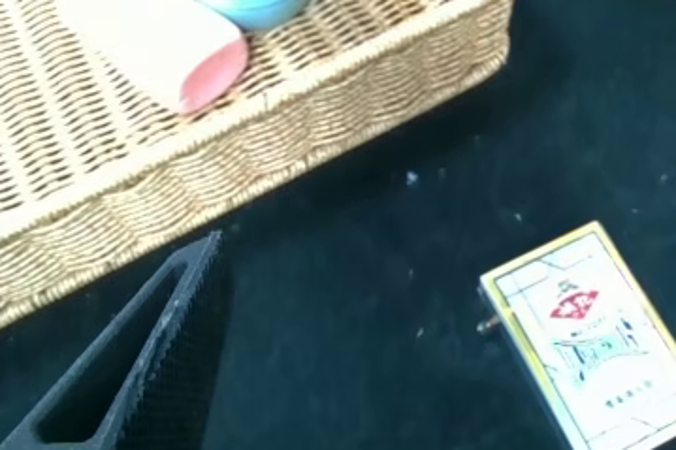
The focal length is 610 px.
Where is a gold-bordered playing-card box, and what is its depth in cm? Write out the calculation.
Pixel: (622, 390)
Opposite edges: (544, 246), (652, 449)
Size in the image = sqrt((652 - 544)^2 + (449 - 246)^2) = 230 px
Physical size ≈ 9.6 cm
Distance = focal length * physical size / size in the image = 610 * 9.6 / 230 = 25.5 cm
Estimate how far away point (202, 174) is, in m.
0.27
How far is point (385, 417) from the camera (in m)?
0.27
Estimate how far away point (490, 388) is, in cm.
27.3
